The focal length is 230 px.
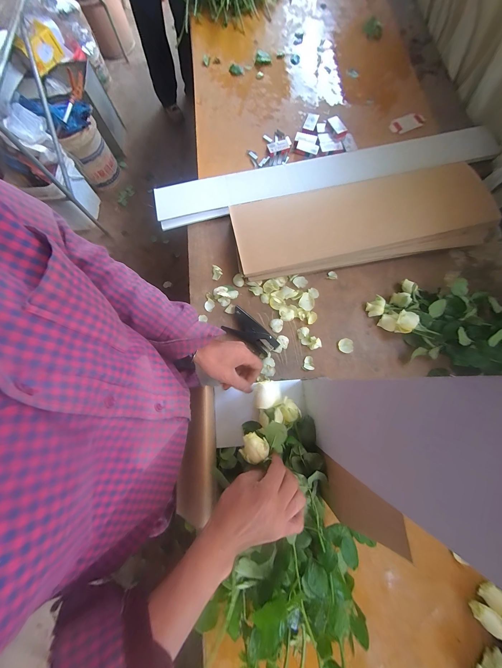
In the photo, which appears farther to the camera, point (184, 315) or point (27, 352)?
point (184, 315)

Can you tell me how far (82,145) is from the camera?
123.9cm

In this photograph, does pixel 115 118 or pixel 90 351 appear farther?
pixel 115 118

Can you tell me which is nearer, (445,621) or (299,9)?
(445,621)

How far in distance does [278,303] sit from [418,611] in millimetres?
701

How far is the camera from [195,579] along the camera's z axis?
0.249 m

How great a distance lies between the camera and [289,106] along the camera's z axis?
749mm

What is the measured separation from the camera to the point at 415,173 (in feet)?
2.139

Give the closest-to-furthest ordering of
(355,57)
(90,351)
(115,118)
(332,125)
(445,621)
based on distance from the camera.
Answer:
(90,351) → (445,621) → (332,125) → (355,57) → (115,118)

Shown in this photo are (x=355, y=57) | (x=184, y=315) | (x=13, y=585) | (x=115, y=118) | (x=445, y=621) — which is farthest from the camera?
(x=115, y=118)

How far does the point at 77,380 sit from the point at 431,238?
795mm

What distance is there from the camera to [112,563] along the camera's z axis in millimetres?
288

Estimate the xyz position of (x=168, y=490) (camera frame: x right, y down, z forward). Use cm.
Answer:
(-12.0, 22.9, 33.0)

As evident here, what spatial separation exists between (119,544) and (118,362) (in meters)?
0.260

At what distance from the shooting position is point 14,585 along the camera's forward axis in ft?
0.436

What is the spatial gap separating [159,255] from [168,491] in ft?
4.568

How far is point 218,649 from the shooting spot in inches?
16.79

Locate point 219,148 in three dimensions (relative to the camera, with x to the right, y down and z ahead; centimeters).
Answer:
(-9.9, -58.7, 71.6)

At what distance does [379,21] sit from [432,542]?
5.122ft

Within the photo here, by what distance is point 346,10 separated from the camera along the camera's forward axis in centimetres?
80.9

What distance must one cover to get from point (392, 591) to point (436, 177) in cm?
100.6

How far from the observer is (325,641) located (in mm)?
335

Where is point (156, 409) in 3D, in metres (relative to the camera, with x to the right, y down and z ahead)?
(-0.119, 0.094, 0.284)
